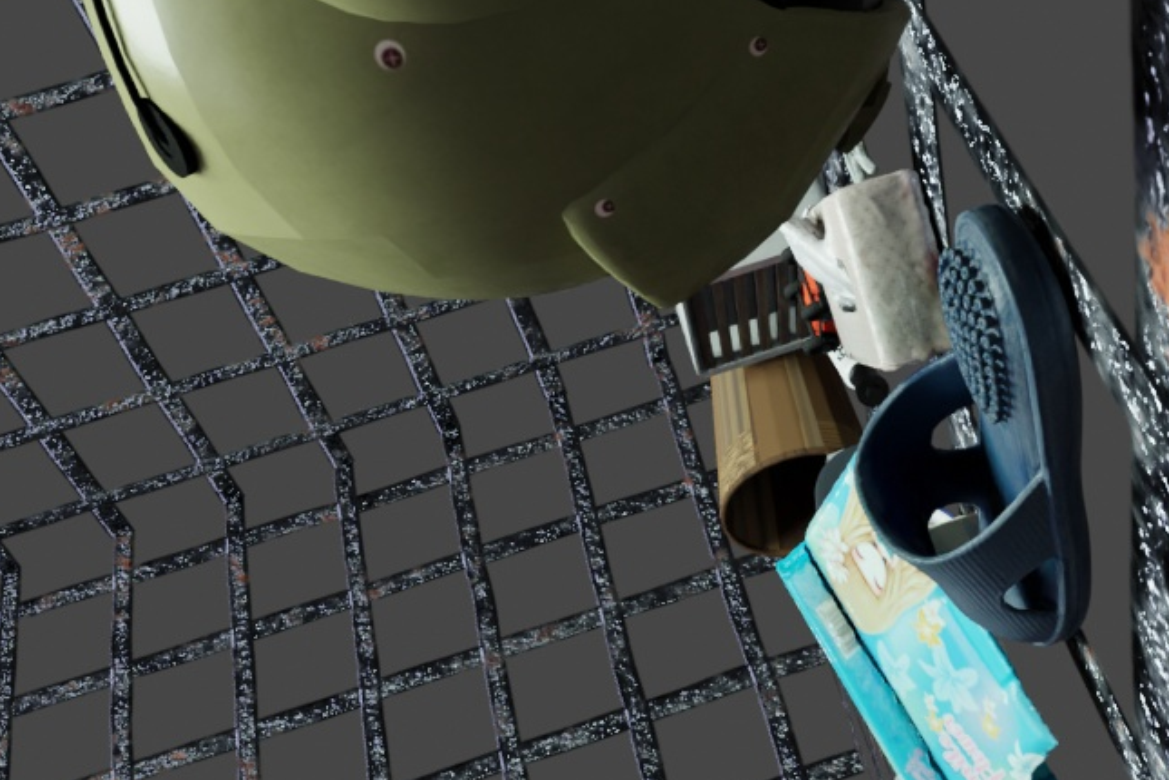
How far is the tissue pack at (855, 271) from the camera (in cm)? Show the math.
Edge pixels: (837, 187), (929, 360)
Physical span ≈ 10.3 cm
Span in the image = sqrt((929 - 837)^2 + (360 - 187)^2) = 196 px
Focal length ≈ 1660 px
Distance from the camera = focal length * physical span / span in the image = 1660 * 10.3 / 196 = 87.2 cm
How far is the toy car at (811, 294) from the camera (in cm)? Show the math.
Edge pixels: (786, 255), (839, 345)
Physical span ≈ 6.8 cm
Span in the image = sqrt((839 - 786)^2 + (345 - 255)^2) = 104 px
Distance from the camera = focal length * physical span / span in the image = 1660 * 6.8 / 104 = 108.5 cm
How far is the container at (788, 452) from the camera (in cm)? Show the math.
Edge pixels: (783, 355), (781, 556)
Physical span ≈ 16.4 cm
Span in the image = sqrt((783 - 781)^2 + (556 - 355)^2) = 201 px
Distance from the camera = focal length * physical span / span in the image = 1660 * 16.4 / 201 = 135.4 cm
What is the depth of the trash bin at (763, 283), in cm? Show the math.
Edge pixels: (814, 183), (814, 351)
Physical span ≈ 12.4 cm
Span in the image = 351 - 183 = 168 px
Distance from the camera = focal length * physical span / span in the image = 1660 * 12.4 / 168 = 122.5 cm
